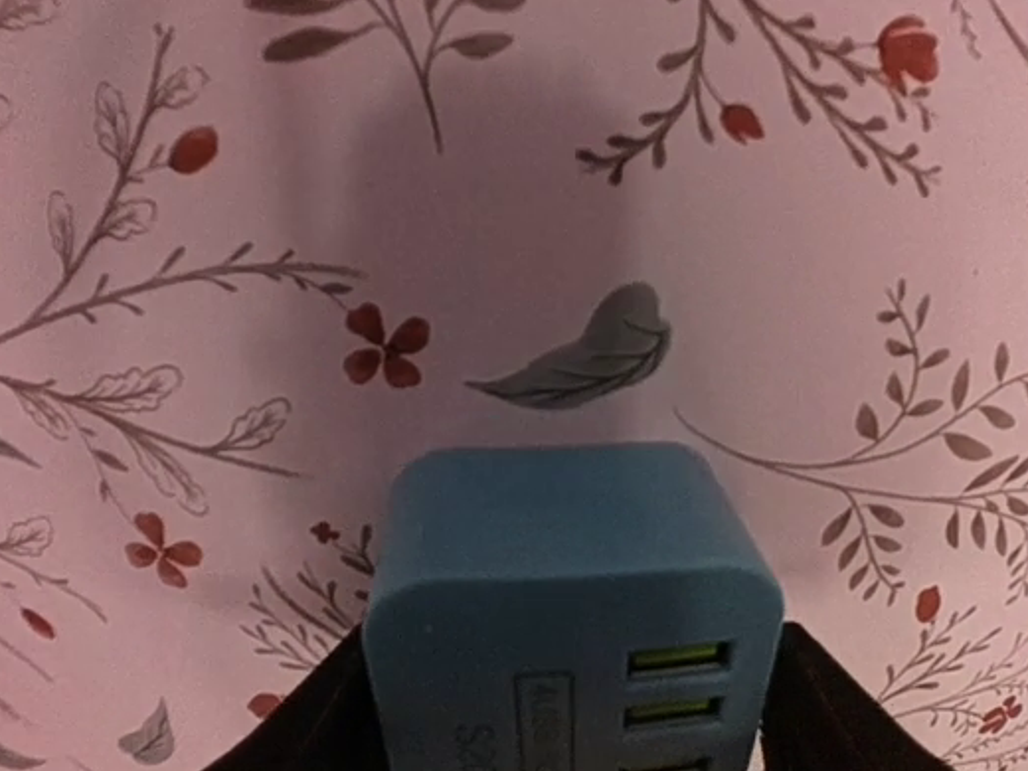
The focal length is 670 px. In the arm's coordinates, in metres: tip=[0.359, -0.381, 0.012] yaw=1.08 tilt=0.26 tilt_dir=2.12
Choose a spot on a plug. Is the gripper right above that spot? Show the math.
Plug: pixel (572, 629)
Where the gripper would land: (580, 662)
Error right in the image ≈ -0.004 m
Error up in the image ≈ 0.022 m
Image right, in the arm's axes = (cos(yaw), sin(yaw)) = (cos(1.08), sin(1.08)) = (0.471, 0.882)
Image up, in the arm's axes = (-sin(yaw), cos(yaw)) = (-0.882, 0.471)
Move = error right × image right + error up × image up = -0.004 × (0.471, 0.882) + 0.022 × (-0.882, 0.471) = (-0.021, 0.007) m
New position = tip + move = (0.359, -0.381) + (-0.021, 0.007) = (0.338, -0.374) m
Length of the move = √((-0.021)² + 0.007²) = 0.022 m
Lined up (within 0.02 m)? 0.022 ≥ 0.02, so no
